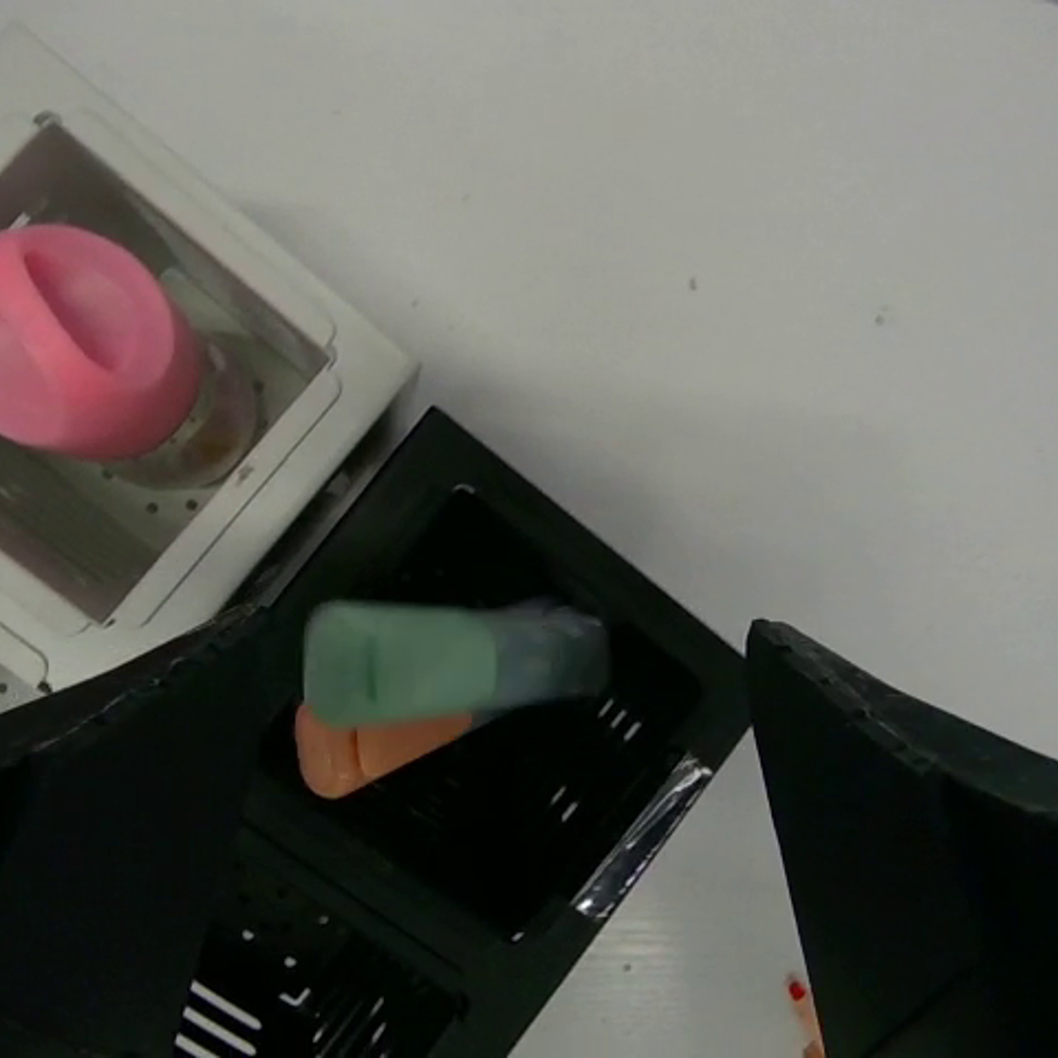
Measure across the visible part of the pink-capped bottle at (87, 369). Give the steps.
Physical size ≈ 3.9 cm
Edges: (15, 442), (165, 293)
Size in the image = √((165 - 15)² + (442 - 293)²) = 211 px
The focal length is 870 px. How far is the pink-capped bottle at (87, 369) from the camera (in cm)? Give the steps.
Distance from the camera = focal length · physical size / size in the image = 870 · 3.9 / 211 = 16.1 cm
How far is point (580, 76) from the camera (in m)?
0.326
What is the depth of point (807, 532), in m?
0.348
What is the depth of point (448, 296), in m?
0.319
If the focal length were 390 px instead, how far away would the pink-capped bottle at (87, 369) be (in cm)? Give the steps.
Distance from the camera = focal length · physical size / size in the image = 390 · 3.9 / 211 = 7.2 cm
